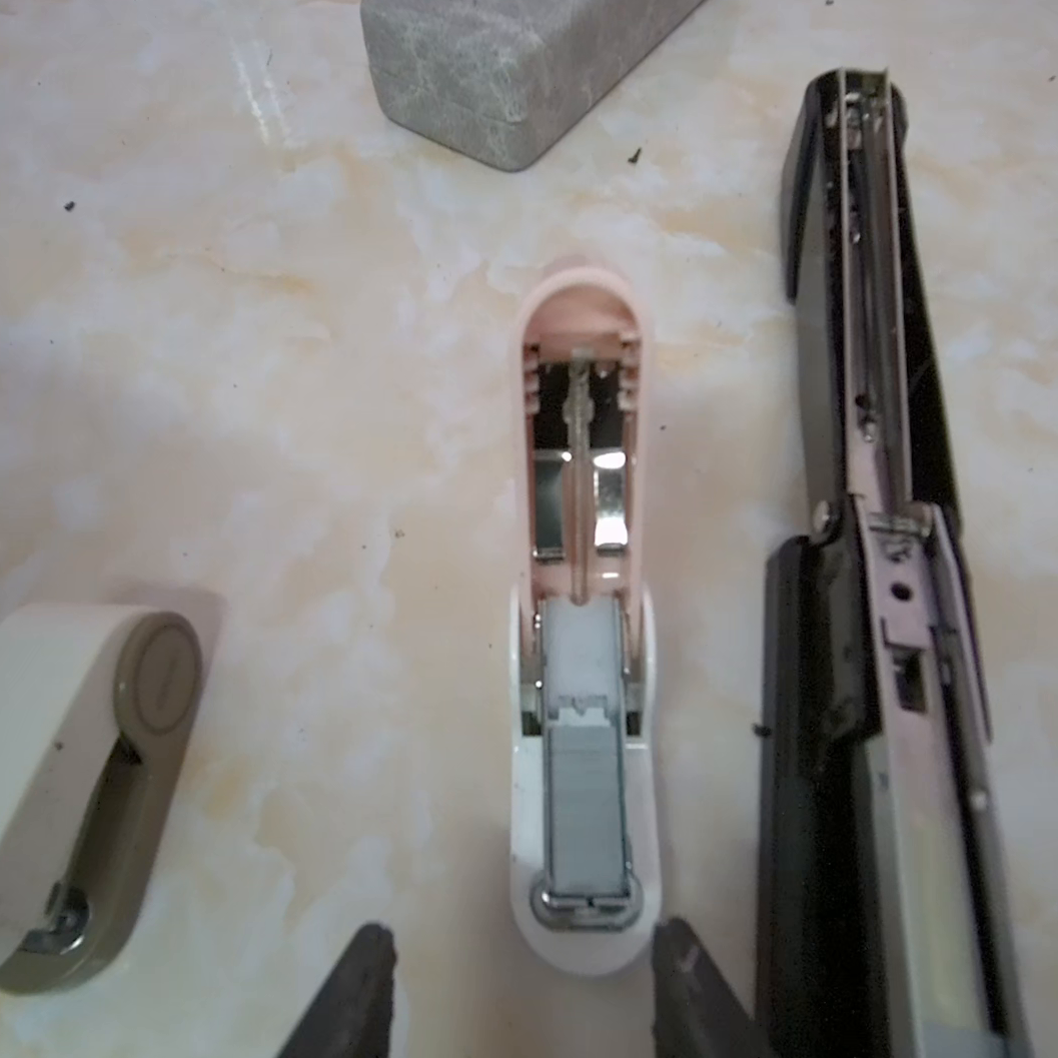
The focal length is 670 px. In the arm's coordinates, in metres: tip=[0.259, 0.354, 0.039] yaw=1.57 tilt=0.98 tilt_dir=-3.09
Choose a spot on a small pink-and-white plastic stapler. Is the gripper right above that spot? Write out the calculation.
Small pink-and-white plastic stapler: at (585, 702)
Going straight down, the gripper lands at: (522, 963)
Offset right in the image ≈ 0.013 m
Offset up in the image ≈ 0.039 m
Image right, in the arm's axes = (cos(yaw), sin(yaw)) = (cos(1.57), sin(1.57)) = (0.001, 1.000)
Image up, in the arm's axes = (-sin(yaw), cos(yaw)) = (-1.000, 0.001)
Move = offset right · image right + offset up · image up = 0.013 · (0.001, 1.000) + 0.039 · (-1.000, 0.001) = (-0.039, 0.013) m
New position = tip + move = (0.259, 0.354) + (-0.039, 0.013) = (0.220, 0.367) m
Length of the move = √((-0.039)² + 0.013²) = 0.041 m
Lined up (within 0.02 m)? 0.041 ≥ 0.02, so no
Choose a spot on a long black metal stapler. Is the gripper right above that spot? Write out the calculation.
Long black metal stapler: at (883, 597)
Going straight down, the gripper lands at: (522, 963)
Offset right in the image ≈ 0.066 m
Offset up in the image ≈ 0.053 m
Image right, in the arm's axes = (cos(yaw), sin(yaw)) = (cos(1.57), sin(1.57)) = (0.001, 1.000)
Image up, in the arm's axes = (-sin(yaw), cos(yaw)) = (-1.000, 0.001)
Move = offset right · image right + offset up · image up = 0.066 · (0.001, 1.000) + 0.053 · (-1.000, 0.001) = (-0.053, 0.066) m
New position = tip + move = (0.259, 0.354) + (-0.053, 0.066) = (0.206, 0.420) m
Length of the move = √((-0.053)² + 0.066²) = 0.085 m
Lined up (within 0.02 m)? 0.085 ≥ 0.02, so no
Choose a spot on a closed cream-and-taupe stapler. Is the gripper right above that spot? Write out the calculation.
Closed cream-and-taupe stapler: at (19, 795)
Going straight down, the gripper lands at: (522, 963)
Offset right in the image ≈ -0.076 m
Offset up in the image ≈ 0.022 m
Image right, in the arm's axes = (cos(yaw), sin(yaw)) = (cos(1.57), sin(1.57)) = (0.001, 1.000)
Image up, in the arm's axes = (-sin(yaw), cos(yaw)) = (-1.000, 0.001)
Move = offset right · image right + offset up · image up = -0.076 · (0.001, 1.000) + 0.022 · (-1.000, 0.001) = (-0.022, -0.076) m
New position = tip + move = (0.259, 0.354) + (-0.022, -0.076) = (0.237, 0.278) m
Length of the move = √((-0.022)² + (-0.076)²) = 0.079 m
Lined up (within 0.02 m)? 0.079 ≥ 0.02, so no
